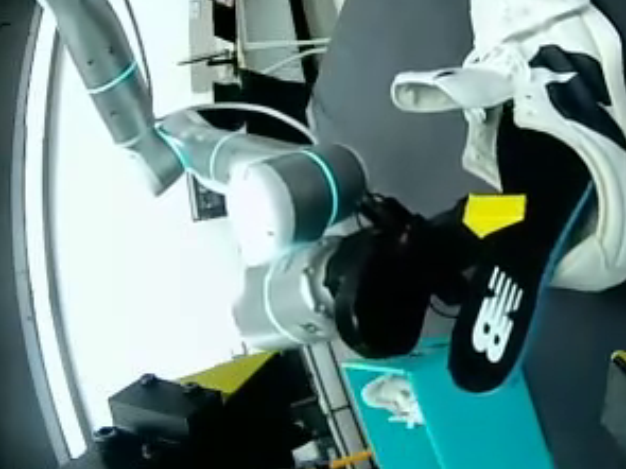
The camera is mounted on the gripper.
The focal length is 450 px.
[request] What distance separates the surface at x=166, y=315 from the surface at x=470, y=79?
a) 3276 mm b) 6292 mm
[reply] a)
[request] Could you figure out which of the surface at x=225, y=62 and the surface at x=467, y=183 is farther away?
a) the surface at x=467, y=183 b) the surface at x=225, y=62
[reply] b)
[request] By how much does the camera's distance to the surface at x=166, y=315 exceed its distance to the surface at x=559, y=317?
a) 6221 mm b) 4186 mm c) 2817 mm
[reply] c)
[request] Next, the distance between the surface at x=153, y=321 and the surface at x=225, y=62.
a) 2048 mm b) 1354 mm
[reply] a)
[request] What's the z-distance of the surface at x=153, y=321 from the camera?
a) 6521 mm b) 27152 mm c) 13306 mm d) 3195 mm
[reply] d)
